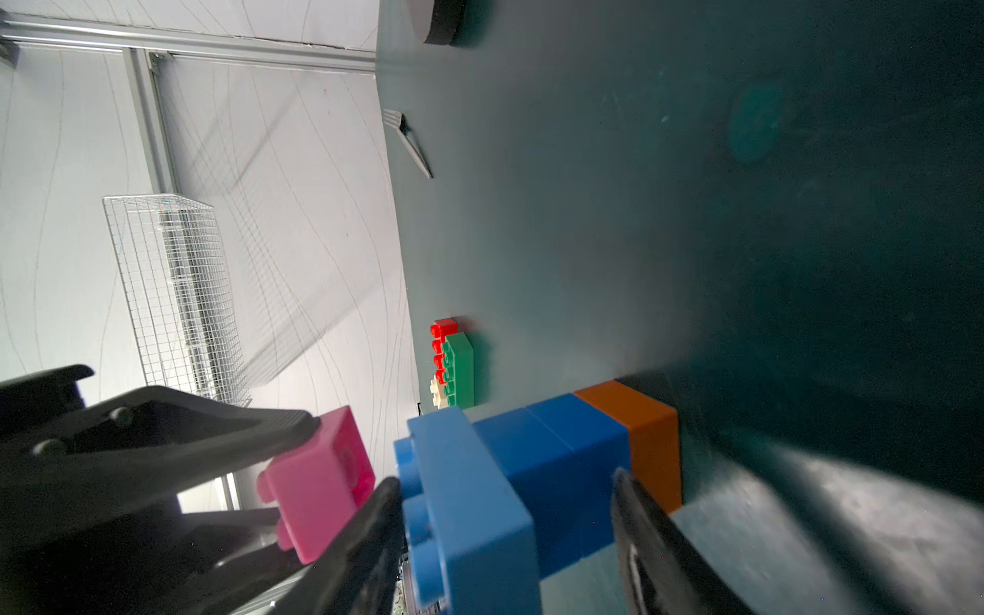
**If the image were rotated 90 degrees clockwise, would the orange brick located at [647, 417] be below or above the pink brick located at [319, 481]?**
below

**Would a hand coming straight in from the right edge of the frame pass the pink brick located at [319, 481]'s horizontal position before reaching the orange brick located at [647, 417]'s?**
no

